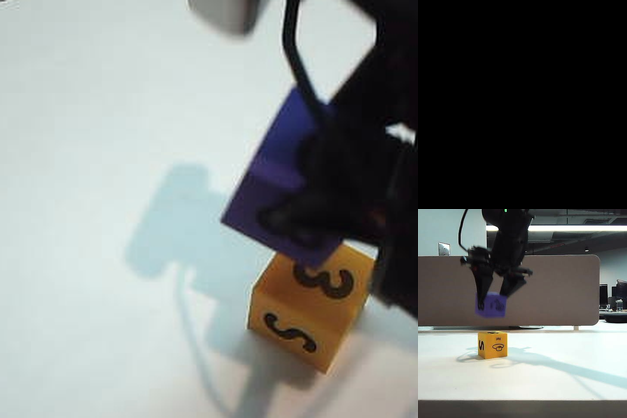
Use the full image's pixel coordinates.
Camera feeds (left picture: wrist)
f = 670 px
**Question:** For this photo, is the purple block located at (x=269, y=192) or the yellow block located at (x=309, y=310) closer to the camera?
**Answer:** The purple block.

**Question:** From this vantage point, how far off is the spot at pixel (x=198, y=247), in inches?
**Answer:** Roughly 16 in.

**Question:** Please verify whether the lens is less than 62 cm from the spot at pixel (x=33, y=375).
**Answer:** Yep.

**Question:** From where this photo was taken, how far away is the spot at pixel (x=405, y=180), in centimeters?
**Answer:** Roughly 21 cm.

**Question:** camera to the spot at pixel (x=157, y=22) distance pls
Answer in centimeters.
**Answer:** Roughly 53 cm.

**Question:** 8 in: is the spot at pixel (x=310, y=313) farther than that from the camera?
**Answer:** Yep.

